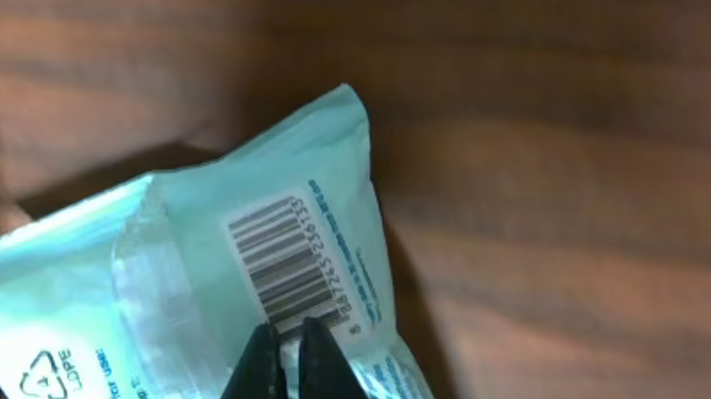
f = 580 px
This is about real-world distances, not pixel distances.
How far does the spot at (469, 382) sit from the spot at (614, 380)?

About 31 mm.

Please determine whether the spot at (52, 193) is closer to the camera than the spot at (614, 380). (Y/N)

Y

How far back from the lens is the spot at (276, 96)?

Its depth is about 113 mm.

